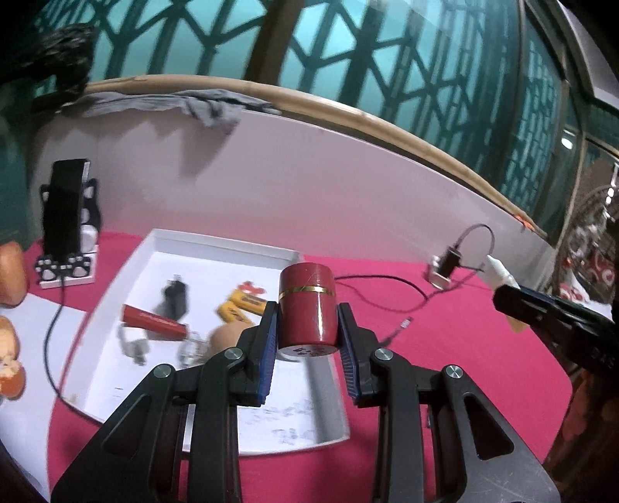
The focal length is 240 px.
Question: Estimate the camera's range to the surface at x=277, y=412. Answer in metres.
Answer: Around 0.196 metres.

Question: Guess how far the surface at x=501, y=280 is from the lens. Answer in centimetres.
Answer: Close to 12.4 centimetres.

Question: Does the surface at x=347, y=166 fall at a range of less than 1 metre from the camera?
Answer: yes

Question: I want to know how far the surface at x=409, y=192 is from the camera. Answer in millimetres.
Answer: Estimated at 486 millimetres.

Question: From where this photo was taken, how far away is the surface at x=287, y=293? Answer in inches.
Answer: Maybe 4.2 inches.

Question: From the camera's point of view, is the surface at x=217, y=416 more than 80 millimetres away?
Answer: no

